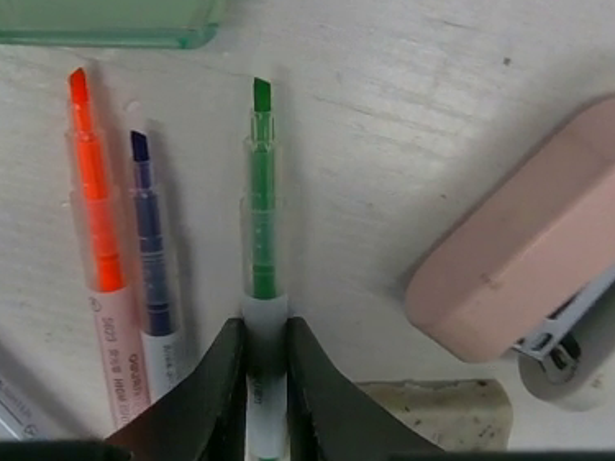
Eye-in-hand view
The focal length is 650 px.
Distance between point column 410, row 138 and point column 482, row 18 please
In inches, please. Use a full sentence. In the real scene, point column 410, row 138 and point column 482, row 18 are separated by 1.0 inches, point to point.
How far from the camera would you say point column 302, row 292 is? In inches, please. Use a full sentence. The depth at point column 302, row 292 is 5.8 inches.
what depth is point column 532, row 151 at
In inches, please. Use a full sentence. The depth at point column 532, row 151 is 5.3 inches.
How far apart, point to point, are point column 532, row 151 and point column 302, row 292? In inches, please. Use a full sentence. The direct distance between point column 532, row 151 and point column 302, row 292 works out to 2.3 inches.
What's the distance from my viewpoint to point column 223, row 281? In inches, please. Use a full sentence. From the viewpoint of this photo, point column 223, row 281 is 5.7 inches away.
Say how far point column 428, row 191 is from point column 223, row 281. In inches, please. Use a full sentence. Point column 428, row 191 and point column 223, row 281 are 1.9 inches apart.
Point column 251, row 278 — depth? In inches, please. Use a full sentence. The range from the camera to point column 251, row 278 is 5.4 inches.
